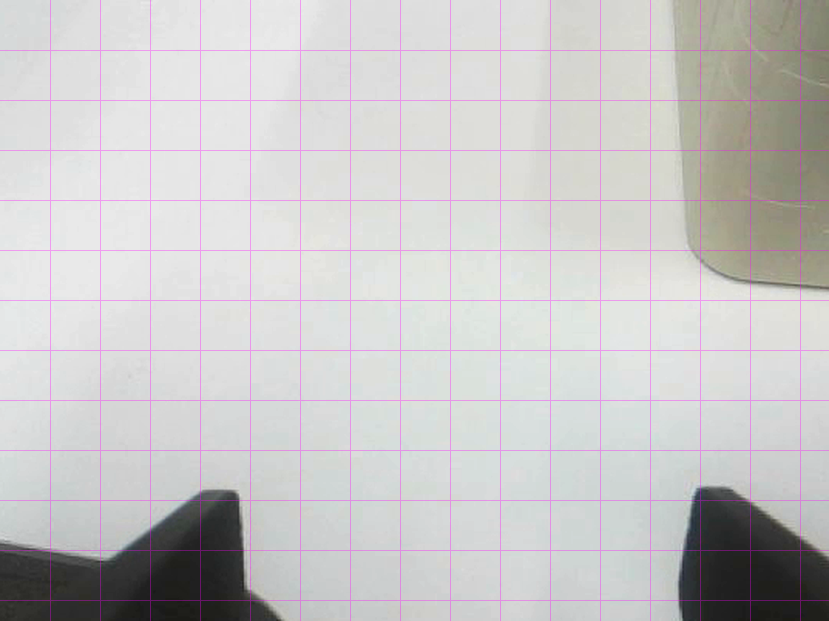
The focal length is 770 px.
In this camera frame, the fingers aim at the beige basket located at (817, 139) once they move up.
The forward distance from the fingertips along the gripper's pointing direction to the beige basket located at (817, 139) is 21.3 cm.
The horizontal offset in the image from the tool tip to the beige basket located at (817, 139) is 14.5 cm right.
